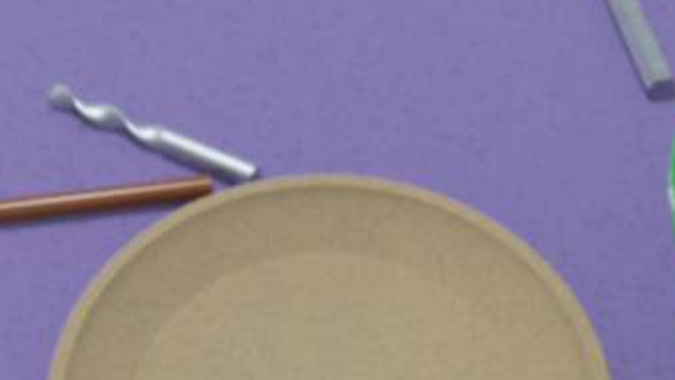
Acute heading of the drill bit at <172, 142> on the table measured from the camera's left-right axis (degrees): 28
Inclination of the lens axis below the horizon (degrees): 50
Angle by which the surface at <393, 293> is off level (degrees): 0
